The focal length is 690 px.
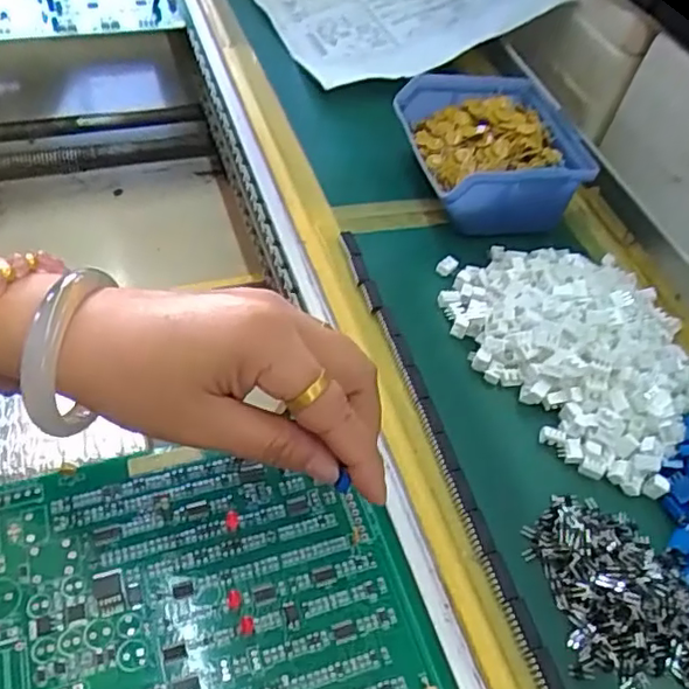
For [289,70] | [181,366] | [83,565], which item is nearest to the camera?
[181,366]

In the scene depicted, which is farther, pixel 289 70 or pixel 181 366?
pixel 289 70

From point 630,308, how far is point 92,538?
0.29 m

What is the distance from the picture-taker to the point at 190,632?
10.54 inches

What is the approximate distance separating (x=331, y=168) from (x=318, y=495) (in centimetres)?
26.2

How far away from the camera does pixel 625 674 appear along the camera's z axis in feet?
0.86

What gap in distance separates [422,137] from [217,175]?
23.4cm

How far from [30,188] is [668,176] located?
0.48 m

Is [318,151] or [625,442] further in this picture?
[318,151]

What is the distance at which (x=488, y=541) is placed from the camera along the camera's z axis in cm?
28.3

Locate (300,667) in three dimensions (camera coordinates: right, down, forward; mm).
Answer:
(-17, 125, 265)

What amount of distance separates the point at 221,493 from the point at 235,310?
108mm

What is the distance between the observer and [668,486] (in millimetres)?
313

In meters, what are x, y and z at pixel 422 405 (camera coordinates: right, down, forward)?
(0.037, 0.029, 0.323)

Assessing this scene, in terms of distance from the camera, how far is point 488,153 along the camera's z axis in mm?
397

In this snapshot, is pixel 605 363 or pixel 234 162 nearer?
pixel 605 363

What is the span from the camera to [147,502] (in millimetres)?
299

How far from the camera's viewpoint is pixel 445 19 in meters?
0.51

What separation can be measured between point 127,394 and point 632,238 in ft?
1.01

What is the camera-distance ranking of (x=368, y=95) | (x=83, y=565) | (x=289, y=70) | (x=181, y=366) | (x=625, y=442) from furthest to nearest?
(x=289, y=70) > (x=368, y=95) > (x=625, y=442) > (x=83, y=565) > (x=181, y=366)

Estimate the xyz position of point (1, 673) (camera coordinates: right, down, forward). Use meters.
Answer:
(-0.127, 0.122, 0.254)

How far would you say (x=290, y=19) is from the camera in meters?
0.54

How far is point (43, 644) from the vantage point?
261 mm
